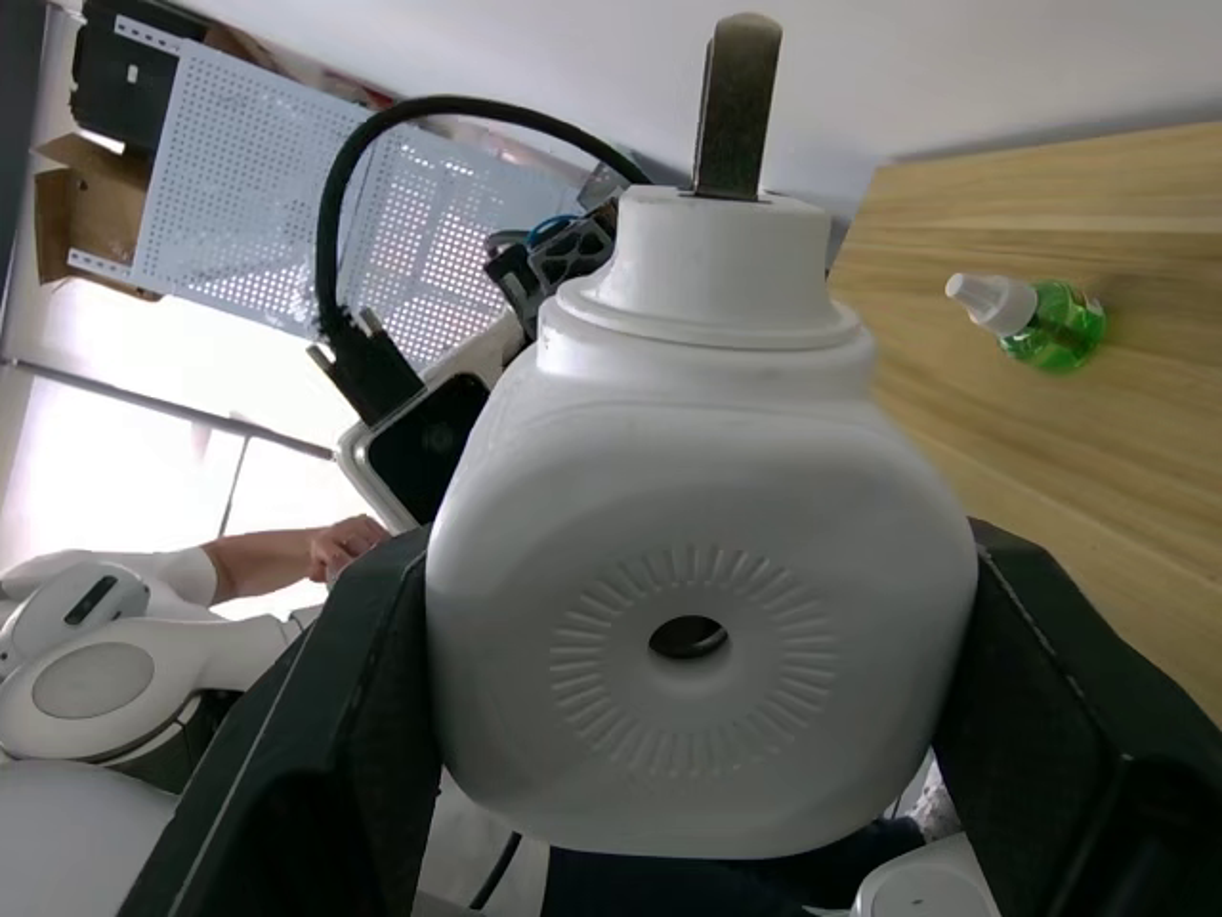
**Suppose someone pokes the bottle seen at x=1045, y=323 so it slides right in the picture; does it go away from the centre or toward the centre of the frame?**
away from the centre

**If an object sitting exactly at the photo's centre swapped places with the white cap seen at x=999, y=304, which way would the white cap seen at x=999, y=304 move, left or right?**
left

